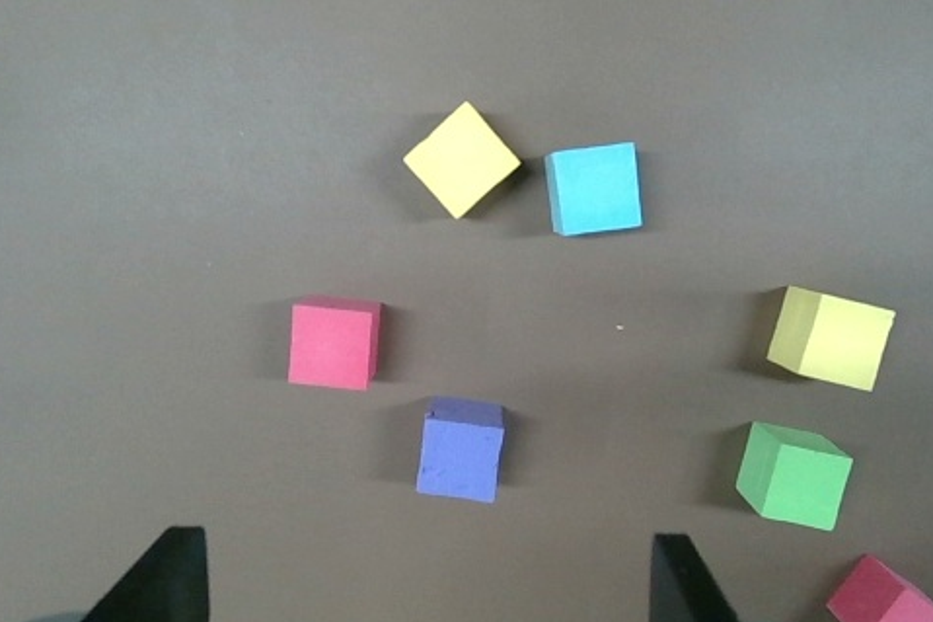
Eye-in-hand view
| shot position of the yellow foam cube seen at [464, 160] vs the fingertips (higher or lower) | higher |
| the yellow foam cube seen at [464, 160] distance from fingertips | 41.2 centimeters |
